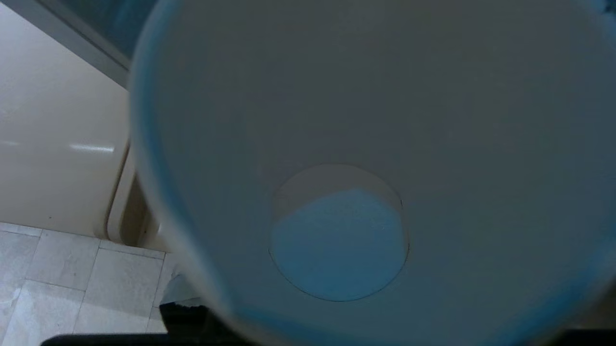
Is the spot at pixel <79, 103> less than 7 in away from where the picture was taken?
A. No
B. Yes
A
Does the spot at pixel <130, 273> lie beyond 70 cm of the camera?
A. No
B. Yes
B
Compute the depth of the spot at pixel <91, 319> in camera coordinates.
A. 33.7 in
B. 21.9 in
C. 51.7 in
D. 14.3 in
C
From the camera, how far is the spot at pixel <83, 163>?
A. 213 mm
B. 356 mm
B
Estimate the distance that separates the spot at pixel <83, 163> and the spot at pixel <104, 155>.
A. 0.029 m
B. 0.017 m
A
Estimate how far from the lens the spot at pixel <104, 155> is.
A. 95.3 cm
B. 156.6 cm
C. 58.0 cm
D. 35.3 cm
D
